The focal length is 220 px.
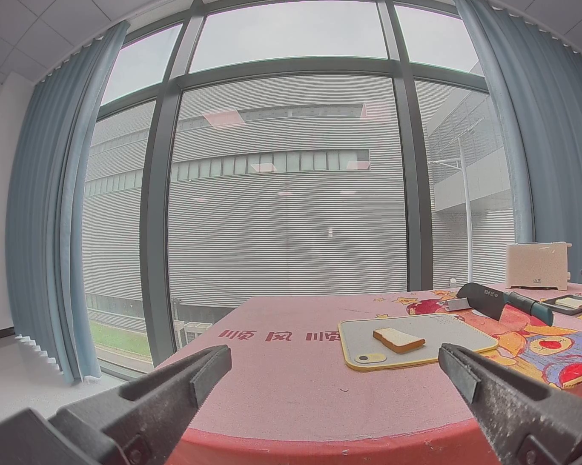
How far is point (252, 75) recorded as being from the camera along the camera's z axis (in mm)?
1215

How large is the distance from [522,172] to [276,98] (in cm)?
142.4

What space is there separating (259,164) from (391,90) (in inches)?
34.48

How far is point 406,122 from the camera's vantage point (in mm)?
1032

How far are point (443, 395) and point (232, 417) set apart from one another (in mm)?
225

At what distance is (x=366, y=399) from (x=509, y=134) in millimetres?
1454

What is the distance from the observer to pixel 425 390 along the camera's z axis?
0.190 meters

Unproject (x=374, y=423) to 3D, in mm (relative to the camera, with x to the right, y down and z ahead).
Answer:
(71, 180, 159)

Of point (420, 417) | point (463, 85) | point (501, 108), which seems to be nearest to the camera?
point (420, 417)

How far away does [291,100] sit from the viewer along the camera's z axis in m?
1.190

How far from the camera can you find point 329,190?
1.133 metres

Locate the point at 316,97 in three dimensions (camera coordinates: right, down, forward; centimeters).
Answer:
(12.2, -77.2, 117.0)

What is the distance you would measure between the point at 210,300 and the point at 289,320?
0.862 m

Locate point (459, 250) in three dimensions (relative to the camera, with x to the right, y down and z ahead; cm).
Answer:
(88.1, 9.3, 98.4)

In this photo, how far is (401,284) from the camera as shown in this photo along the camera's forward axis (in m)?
1.048

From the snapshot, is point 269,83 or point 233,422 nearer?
point 233,422

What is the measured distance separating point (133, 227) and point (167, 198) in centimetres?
28.9

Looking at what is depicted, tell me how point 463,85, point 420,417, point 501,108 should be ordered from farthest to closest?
1. point 463,85
2. point 501,108
3. point 420,417

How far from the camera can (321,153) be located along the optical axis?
1149mm

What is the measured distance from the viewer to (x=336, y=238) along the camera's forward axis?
111.6cm

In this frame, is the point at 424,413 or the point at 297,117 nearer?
the point at 424,413

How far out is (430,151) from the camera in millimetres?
1033

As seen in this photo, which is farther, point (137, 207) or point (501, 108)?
point (137, 207)
